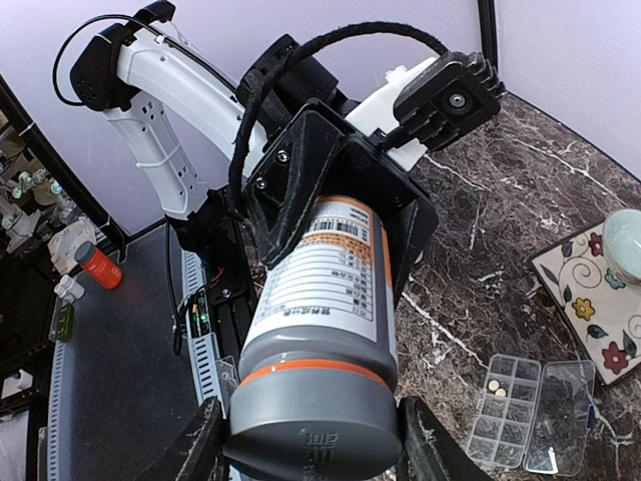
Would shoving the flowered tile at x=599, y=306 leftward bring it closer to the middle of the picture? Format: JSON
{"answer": "yes"}
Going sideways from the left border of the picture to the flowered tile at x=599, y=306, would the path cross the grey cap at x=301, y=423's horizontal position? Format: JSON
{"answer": "yes"}
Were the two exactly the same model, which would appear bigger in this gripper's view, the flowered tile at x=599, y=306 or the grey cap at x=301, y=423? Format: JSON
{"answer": "the grey cap"}
